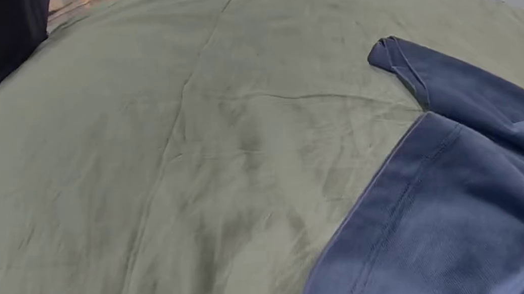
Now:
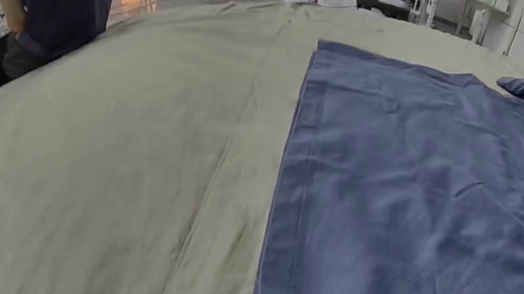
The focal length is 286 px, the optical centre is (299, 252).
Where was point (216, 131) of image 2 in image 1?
[131, 190]
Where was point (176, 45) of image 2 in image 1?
[107, 46]
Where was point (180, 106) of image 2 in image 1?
[94, 149]
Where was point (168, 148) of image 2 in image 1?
[76, 231]
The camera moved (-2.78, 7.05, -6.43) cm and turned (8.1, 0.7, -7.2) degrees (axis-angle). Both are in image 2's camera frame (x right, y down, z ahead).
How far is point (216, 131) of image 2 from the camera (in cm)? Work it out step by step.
Same point in image 1: (131, 190)
Lens distortion: too large to triangulate
Depth by eye ~ 21.2 cm
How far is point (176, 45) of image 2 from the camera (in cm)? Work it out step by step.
Same point in image 1: (107, 46)
Lens distortion: too large to triangulate
Depth by eye ~ 36.7 cm
